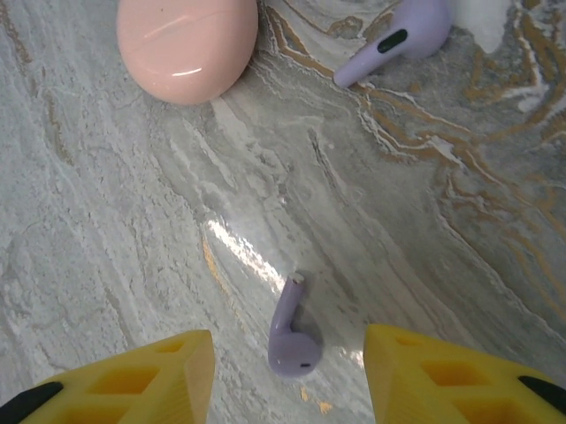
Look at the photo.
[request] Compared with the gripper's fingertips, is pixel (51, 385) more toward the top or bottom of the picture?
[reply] bottom
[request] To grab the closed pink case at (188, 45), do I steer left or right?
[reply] left
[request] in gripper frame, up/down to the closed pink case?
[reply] 7.3 centimetres up
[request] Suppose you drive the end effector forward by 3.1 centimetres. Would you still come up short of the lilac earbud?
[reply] nope
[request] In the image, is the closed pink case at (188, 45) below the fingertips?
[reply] nope
